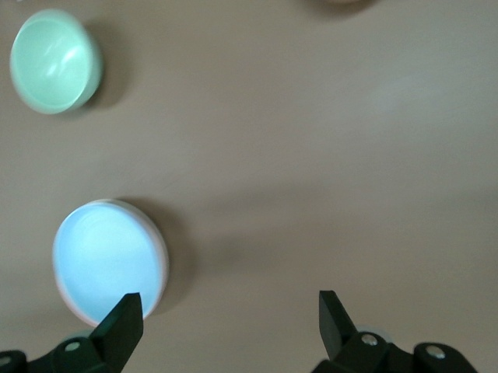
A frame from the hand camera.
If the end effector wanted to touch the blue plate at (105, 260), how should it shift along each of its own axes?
Left by 211 mm, then down by 87 mm, then forward by 291 mm.
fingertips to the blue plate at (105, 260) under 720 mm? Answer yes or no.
Yes.
